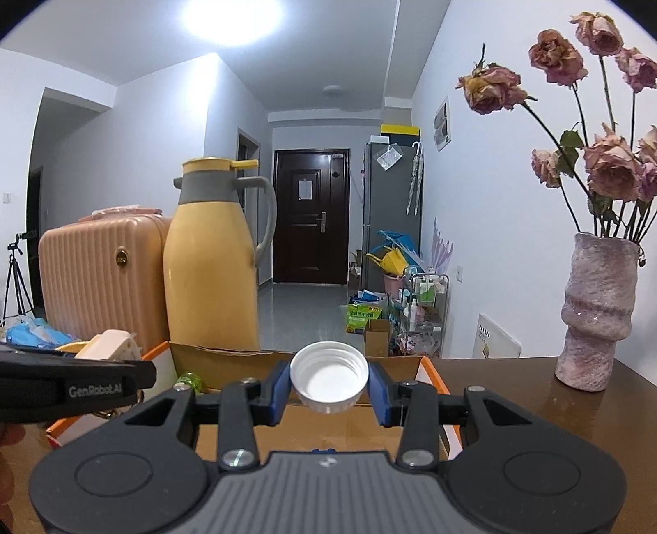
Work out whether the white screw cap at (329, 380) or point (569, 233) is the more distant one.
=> point (569, 233)
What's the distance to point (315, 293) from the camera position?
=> ~4.28 m
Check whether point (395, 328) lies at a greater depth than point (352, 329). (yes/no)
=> no
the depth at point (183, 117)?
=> ~2.29 m
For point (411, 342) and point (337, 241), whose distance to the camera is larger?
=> point (337, 241)
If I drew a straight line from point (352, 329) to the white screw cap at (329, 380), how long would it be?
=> ~2.58 m
